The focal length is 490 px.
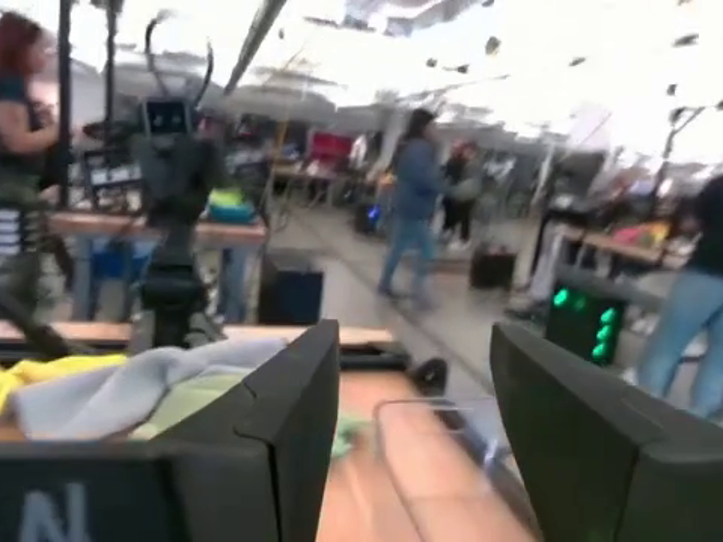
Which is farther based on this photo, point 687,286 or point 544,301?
point 544,301

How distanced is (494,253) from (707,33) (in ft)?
5.22

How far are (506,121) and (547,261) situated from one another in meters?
1.35

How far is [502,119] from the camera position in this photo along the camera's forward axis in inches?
128.61

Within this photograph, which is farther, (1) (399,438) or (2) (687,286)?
(2) (687,286)

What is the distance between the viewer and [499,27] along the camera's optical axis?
120.76 inches

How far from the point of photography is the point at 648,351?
201.5 centimetres

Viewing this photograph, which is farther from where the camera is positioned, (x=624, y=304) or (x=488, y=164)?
(x=488, y=164)

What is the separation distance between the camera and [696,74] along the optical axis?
256.5 centimetres

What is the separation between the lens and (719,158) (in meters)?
2.53

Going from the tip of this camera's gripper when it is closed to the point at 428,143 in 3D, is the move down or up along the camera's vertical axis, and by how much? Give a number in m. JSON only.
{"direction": "up", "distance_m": 0.717}

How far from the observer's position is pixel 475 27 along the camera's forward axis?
3112 mm

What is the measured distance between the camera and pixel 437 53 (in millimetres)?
3233

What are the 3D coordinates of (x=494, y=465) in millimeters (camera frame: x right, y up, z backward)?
(151, -221, -552)

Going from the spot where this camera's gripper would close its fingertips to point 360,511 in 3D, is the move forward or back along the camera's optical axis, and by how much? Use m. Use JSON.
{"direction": "forward", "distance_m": 0.349}

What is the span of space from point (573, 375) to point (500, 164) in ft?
10.30

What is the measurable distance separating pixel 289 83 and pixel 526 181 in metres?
1.65

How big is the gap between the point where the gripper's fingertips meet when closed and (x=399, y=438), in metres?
0.50

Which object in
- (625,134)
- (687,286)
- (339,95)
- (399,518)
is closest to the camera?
(399,518)

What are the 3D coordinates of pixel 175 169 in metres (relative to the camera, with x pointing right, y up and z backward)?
(-0.181, 0.099, -0.476)

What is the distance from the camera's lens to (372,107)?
10.811 feet

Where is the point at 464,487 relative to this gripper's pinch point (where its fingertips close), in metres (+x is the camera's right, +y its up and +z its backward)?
(0.098, -0.209, -0.403)

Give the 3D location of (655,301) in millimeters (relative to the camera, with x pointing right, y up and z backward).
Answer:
(1216, -127, -2006)

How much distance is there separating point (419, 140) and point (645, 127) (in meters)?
1.29

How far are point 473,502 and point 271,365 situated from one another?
18.89 inches

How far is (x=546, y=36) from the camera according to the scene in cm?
297.0

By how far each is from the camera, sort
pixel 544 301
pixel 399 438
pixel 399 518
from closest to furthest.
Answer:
pixel 399 518
pixel 399 438
pixel 544 301
